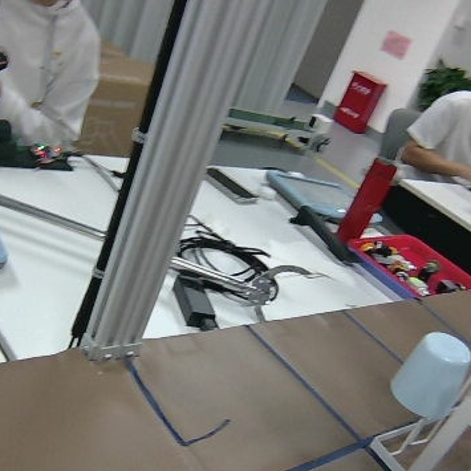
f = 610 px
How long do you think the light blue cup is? About 10.1 cm.
